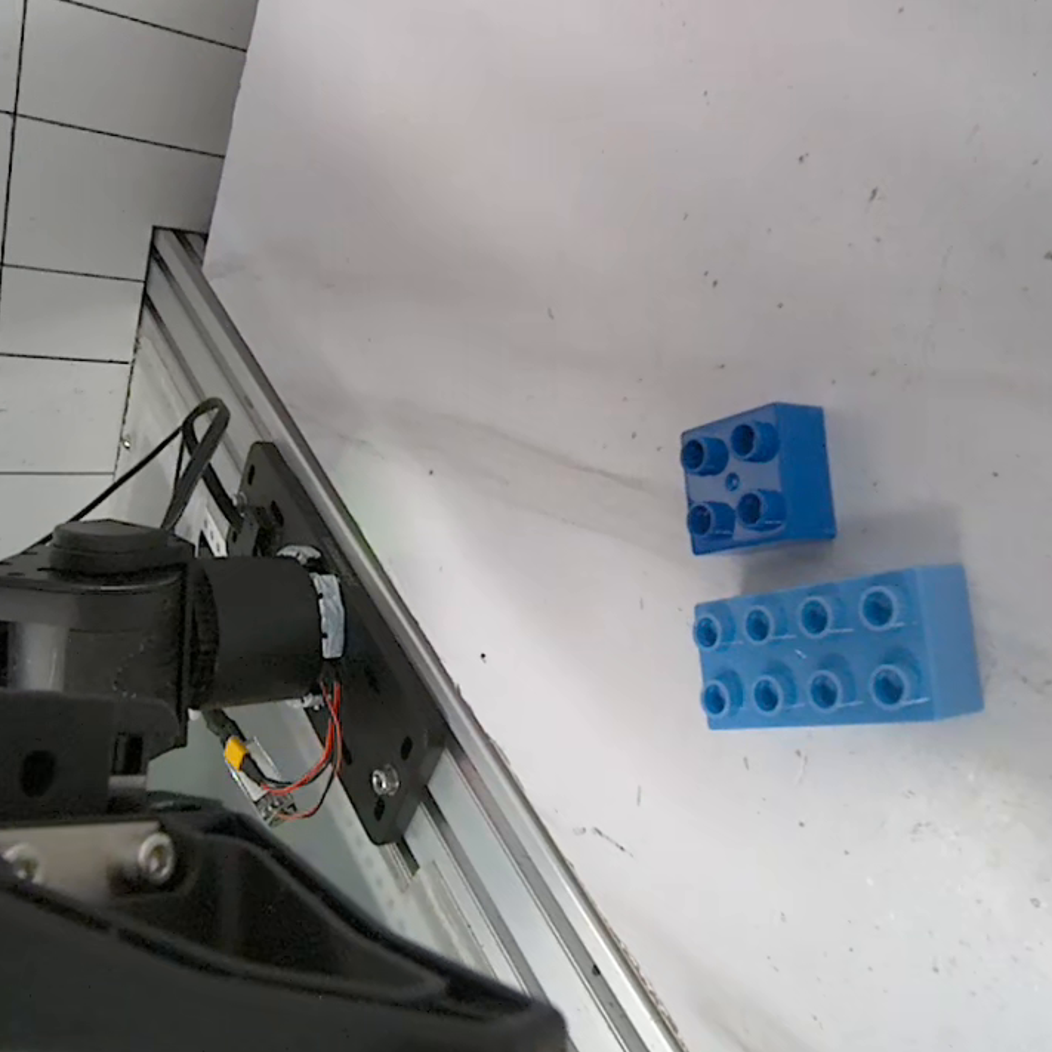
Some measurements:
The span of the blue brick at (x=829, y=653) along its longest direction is 6 cm.
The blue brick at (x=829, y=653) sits 23 cm from the camera.
